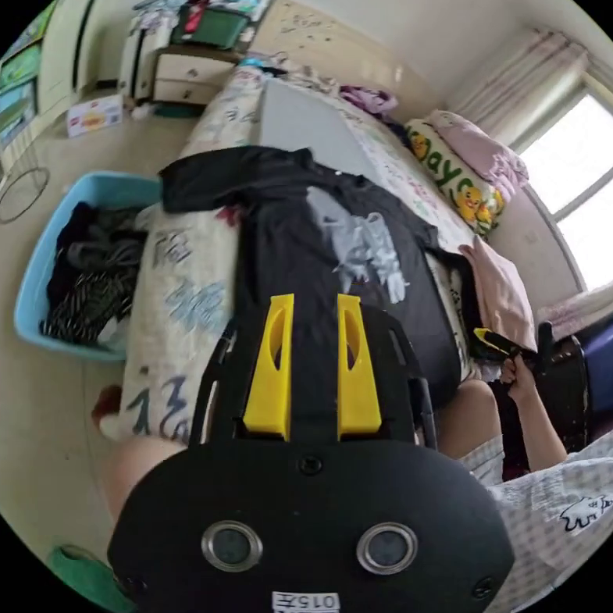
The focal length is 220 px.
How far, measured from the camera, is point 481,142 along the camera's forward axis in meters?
0.809

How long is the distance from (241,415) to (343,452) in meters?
0.034

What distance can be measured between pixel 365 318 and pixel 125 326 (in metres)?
0.593

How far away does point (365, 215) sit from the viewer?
0.502 metres

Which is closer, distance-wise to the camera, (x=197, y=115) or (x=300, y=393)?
(x=300, y=393)

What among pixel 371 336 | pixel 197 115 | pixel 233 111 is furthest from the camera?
pixel 197 115

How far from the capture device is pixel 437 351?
436 millimetres

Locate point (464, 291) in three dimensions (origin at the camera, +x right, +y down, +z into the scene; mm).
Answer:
(481, -40, 562)

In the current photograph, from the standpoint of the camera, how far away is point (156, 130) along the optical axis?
893 millimetres

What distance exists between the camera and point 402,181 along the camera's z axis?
81.7cm

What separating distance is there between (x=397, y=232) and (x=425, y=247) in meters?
0.138

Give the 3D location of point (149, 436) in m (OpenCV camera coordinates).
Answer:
(-0.182, 0.151, 0.190)

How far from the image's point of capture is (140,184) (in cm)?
49.3

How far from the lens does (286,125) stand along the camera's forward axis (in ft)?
1.824

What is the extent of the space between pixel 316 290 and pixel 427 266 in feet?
1.306

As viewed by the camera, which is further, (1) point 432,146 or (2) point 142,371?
(1) point 432,146

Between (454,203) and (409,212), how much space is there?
834 millimetres

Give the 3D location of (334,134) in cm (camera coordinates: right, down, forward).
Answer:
(10.5, -67.5, 69.6)

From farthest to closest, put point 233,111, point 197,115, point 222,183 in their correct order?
point 197,115 > point 233,111 > point 222,183

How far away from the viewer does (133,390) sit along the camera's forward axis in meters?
0.210

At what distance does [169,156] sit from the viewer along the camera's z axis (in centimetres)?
87.2

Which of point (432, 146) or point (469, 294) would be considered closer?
point (469, 294)

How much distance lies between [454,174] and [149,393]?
166.4 cm
